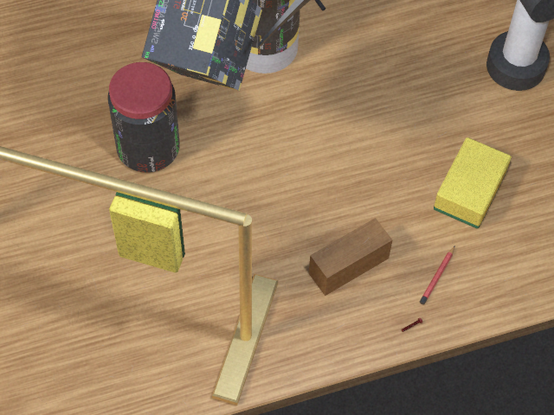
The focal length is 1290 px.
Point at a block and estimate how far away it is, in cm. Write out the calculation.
Position in the image: (350, 256)
Opposite edges: (312, 278), (387, 234)
Span in pixels = √((387 − 312)² + (278 − 234)²) = 87 px
True span ≈ 10.2 cm
Distance from the camera = focal length × true span ÷ span in pixels = 1290 × 10.2 ÷ 87 = 151.2 cm
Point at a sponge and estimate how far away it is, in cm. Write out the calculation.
Position in the image: (147, 232)
Opposite edges: (111, 222), (184, 243)
Span in pixels = √((184 − 111)² + (243 − 222)²) = 76 px
True span ≈ 8.0 cm
Distance from the camera = focal length × true span ÷ span in pixels = 1290 × 8.0 ÷ 76 = 135.8 cm
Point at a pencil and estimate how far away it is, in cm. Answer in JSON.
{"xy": [436, 277], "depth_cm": 153.2}
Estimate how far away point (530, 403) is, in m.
2.232
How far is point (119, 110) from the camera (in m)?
1.497
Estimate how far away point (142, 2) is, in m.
1.733
